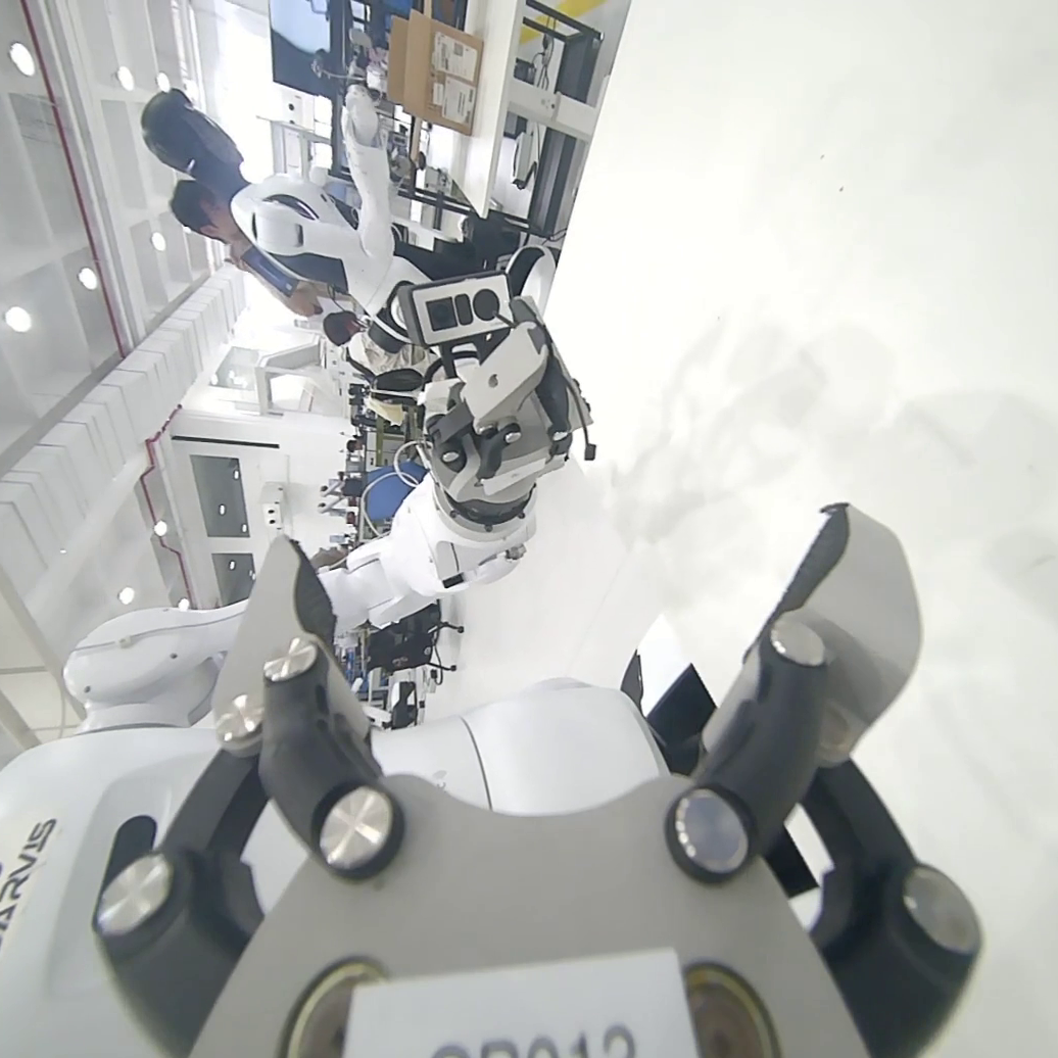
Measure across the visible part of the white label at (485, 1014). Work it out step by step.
True size ~ 3.2 cm
Opposite edges: (350, 1014), (687, 1014)
Apparent size = 687 - 350 = 337 px
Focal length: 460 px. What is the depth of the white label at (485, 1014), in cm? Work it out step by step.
Distance from the camera = focal length * true size / apparent size = 460 * 3.2 / 337 = 4.4 cm
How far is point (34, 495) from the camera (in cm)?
322.7
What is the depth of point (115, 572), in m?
4.194
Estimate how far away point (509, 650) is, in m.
2.870
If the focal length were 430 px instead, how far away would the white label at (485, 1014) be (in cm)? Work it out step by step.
Distance from the camera = focal length * true size / apparent size = 430 * 3.2 / 337 = 4.1 cm
